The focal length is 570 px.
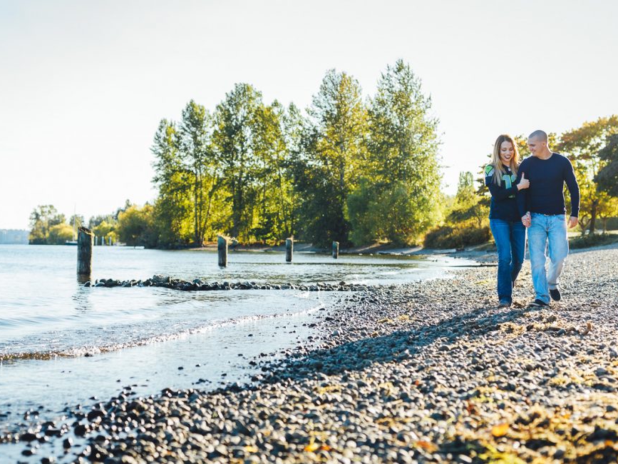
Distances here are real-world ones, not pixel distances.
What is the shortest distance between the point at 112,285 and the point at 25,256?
42583 mm

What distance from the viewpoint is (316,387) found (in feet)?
17.6

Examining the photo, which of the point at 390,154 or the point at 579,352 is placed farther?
the point at 390,154

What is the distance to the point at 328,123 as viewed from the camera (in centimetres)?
6029

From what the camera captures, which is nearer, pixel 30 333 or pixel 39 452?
pixel 39 452

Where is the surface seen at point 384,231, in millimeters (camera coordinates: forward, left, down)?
(54836, -7276, -41)

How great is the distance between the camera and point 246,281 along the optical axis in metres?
20.3

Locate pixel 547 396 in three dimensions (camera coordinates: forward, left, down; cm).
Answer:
(447, -187, 129)

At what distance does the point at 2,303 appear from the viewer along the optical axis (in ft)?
48.2

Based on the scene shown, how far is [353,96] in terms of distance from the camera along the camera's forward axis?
60.6 metres

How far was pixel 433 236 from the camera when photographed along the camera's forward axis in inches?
2143

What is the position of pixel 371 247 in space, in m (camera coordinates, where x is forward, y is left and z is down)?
(57.99, -6.39, 1.55)

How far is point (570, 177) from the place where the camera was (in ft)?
28.2

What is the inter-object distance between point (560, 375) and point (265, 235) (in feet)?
238

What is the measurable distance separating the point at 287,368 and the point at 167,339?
3.40m

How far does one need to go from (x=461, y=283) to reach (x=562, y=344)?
10.2 metres

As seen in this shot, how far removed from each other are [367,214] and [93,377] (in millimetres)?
48902

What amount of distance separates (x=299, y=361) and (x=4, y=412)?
3.11 meters

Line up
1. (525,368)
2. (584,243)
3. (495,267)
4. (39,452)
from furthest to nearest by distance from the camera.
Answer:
(584,243), (495,267), (525,368), (39,452)

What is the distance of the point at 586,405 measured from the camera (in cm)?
408

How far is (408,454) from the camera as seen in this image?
11.5 ft

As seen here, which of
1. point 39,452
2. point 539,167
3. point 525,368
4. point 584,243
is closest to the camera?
point 39,452
